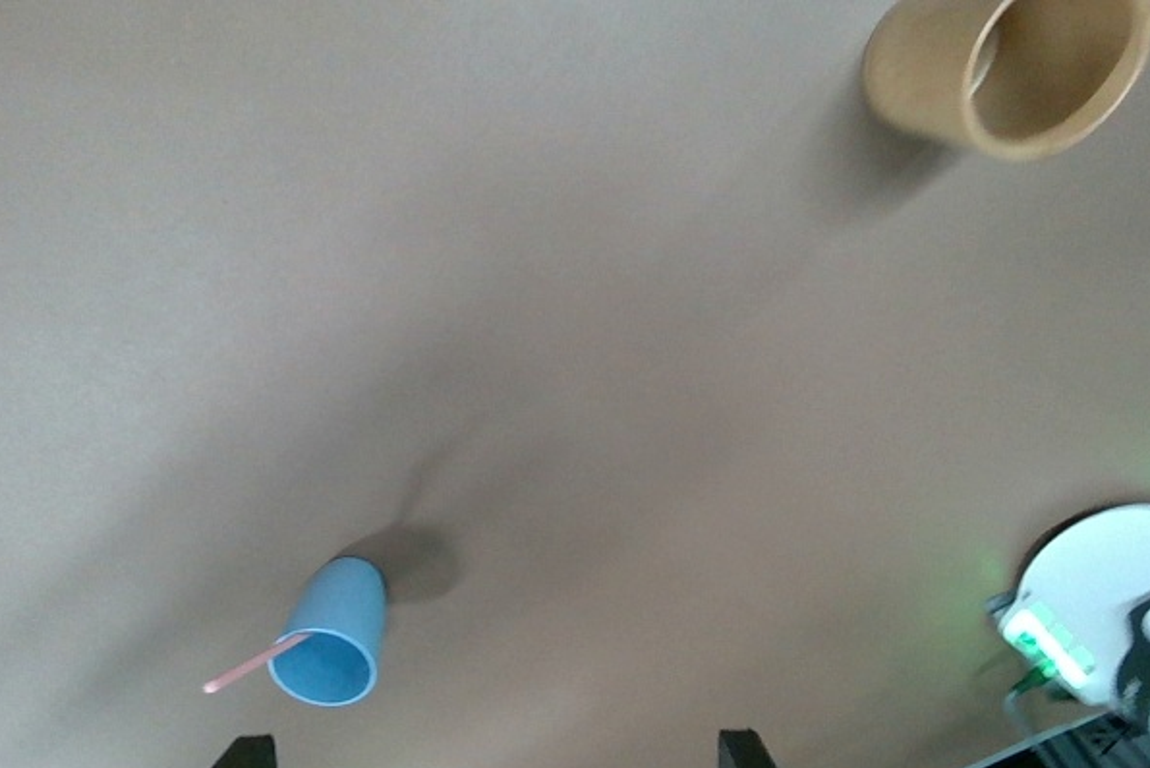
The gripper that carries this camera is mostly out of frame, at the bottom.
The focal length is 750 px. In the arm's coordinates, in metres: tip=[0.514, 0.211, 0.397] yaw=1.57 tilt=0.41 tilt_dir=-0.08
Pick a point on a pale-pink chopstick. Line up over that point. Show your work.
Pale-pink chopstick: pixel (256, 662)
Spot straight below the gripper: (543, 263)
Gap right in the picture ~ -0.193 m
Gap up in the picture ~ -0.227 m
Picture right, in the arm's axes = (cos(yaw), sin(yaw)) = (cos(1.57), sin(1.57)) = (0.001, 1.000)
Picture up, in the arm's axes = (-sin(yaw), cos(yaw)) = (-1.000, 0.001)
Move = gap right * picture right + gap up * picture up = -0.193 * (0.001, 1.000) + (-0.227) * (-1.000, 0.001) = (0.227, -0.193) m
New position = tip + move = (0.514, 0.211) + (0.227, -0.193) = (0.741, 0.018) m
Distance to move = sqrt(0.227**2 + (-0.193)**2) = 0.298 m
Already lined up (within 0.02 m)? 0.298 >= 0.02, so no
